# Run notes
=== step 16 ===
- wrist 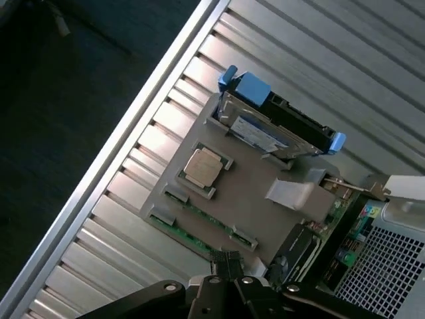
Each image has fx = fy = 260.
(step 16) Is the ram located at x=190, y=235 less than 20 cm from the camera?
No.
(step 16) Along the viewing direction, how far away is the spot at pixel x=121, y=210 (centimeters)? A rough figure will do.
Around 37 cm.
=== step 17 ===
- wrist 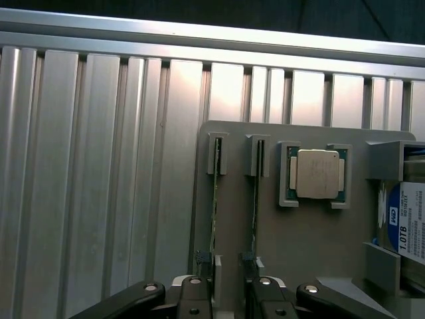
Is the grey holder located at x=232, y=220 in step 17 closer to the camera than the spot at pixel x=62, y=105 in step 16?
Yes.
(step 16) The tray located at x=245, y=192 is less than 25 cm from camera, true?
No.
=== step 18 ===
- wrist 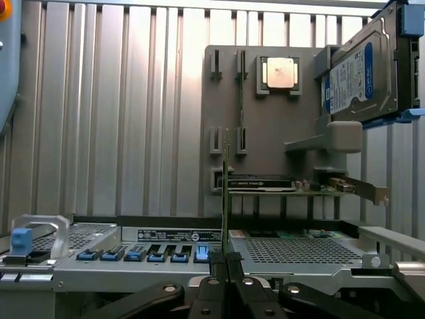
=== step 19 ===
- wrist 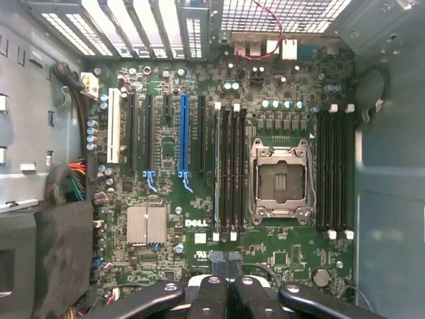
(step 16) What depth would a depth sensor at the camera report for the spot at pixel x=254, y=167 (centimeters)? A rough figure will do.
Around 37 cm.
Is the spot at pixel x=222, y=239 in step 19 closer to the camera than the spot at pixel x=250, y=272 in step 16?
Yes.
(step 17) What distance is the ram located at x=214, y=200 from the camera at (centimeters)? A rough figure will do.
Around 23 cm.
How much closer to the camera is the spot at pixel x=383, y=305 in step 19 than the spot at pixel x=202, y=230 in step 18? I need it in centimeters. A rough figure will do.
9 cm.
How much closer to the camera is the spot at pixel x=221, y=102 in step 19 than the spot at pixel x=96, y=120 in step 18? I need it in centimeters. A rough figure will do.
6 cm.
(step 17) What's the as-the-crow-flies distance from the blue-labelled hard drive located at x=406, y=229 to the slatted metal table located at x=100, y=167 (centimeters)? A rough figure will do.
Around 27 cm.
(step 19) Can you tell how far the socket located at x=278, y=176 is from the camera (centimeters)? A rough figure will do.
Around 31 cm.
